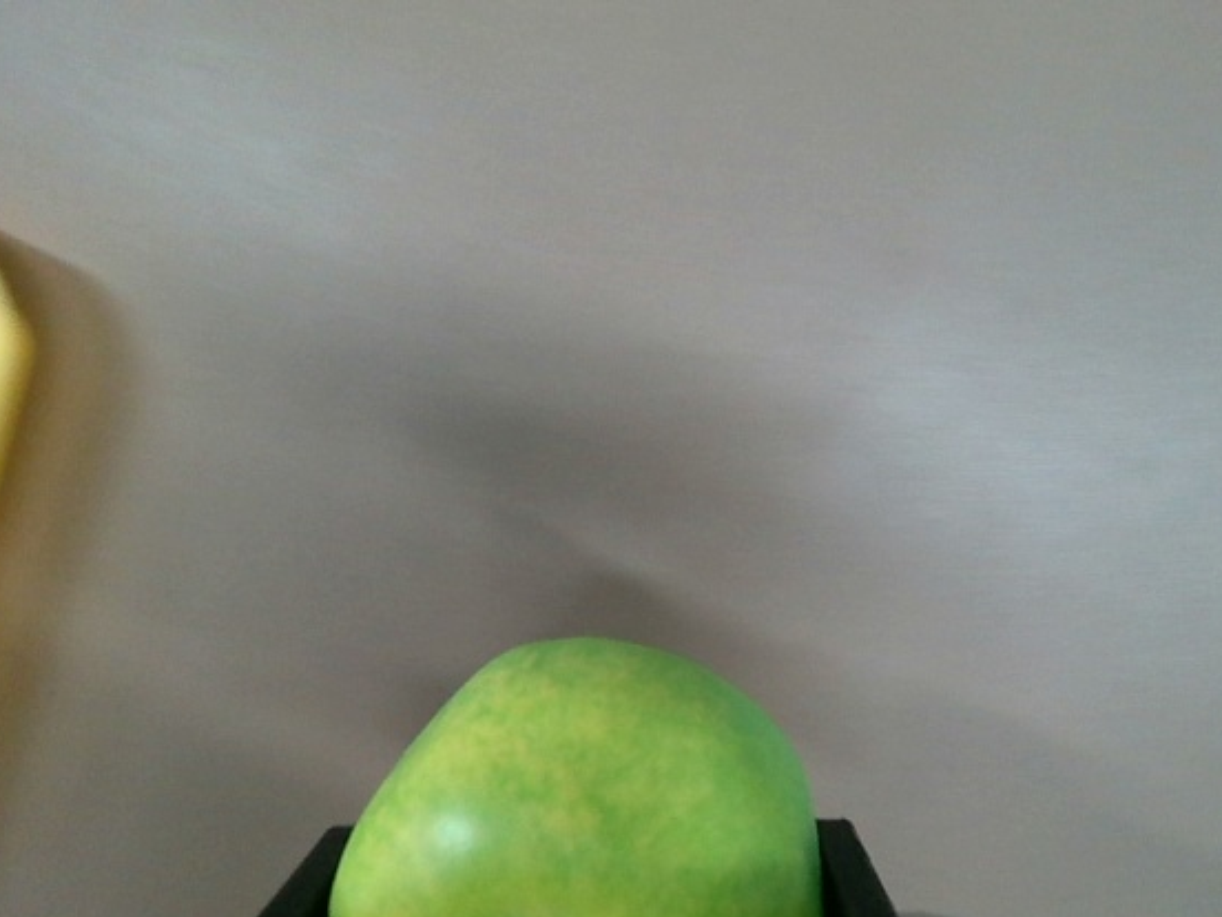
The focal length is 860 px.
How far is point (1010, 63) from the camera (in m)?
0.21
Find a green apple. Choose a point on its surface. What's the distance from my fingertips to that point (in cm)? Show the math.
Where the fingertips would meet: at (590, 847), depth ≈ 16.4 cm
Green apple: at (581, 869), depth ≈ 11.3 cm
Forward = object depth − fingertip depth = 11.3 − 16.4 = -5.1 cm
Right of the fingertips ≈ 0.2 cm
Down from the fingertips ≈ -1.5 cm
Distance = √(forward² + right² + down²) = √((-5.1)² + 0.2² + (-1.5)²) = 5.3 cm
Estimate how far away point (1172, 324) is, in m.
0.22
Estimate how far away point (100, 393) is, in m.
0.27
